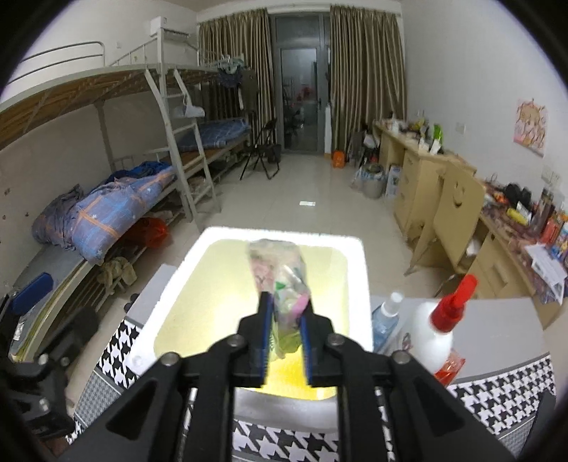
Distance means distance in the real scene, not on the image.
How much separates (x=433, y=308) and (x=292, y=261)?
150mm

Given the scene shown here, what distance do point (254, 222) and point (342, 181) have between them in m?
1.334

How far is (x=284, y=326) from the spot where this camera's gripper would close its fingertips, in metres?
0.022

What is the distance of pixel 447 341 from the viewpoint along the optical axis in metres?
0.134

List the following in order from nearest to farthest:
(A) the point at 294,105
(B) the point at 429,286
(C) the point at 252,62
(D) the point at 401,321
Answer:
(D) the point at 401,321 < (B) the point at 429,286 < (C) the point at 252,62 < (A) the point at 294,105

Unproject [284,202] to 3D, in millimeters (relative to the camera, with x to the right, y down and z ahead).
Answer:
(-1, -404, 2178)

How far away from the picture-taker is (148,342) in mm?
127

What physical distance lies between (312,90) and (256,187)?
1.983 meters

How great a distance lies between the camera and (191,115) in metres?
1.434

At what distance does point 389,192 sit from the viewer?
2168 millimetres

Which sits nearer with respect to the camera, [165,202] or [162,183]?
[162,183]

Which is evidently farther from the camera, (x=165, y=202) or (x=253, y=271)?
(x=165, y=202)

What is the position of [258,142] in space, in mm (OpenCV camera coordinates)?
(-355, -1392, 2819)

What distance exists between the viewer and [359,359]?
67 millimetres

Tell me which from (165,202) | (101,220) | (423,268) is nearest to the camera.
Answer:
(101,220)

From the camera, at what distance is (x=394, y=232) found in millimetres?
1733

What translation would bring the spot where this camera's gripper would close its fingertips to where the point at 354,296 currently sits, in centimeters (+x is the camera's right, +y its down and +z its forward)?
(5.4, 0.6, 3.2)

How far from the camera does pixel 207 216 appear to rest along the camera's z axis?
2020mm

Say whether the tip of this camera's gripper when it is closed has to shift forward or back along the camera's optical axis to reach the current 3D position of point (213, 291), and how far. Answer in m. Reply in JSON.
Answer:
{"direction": "forward", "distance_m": 0.092}

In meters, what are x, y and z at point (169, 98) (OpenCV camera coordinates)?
(-0.875, -1.097, 1.226)

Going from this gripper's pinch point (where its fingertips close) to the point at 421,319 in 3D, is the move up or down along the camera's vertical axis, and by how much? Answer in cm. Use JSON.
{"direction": "down", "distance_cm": 3.4}

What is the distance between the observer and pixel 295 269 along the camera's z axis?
112 mm

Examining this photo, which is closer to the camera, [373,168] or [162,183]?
[162,183]

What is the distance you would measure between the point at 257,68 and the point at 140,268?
3.185 meters

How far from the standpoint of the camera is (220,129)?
2791 mm

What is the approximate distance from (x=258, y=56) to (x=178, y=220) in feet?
9.058

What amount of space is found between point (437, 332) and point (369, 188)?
2.247 meters
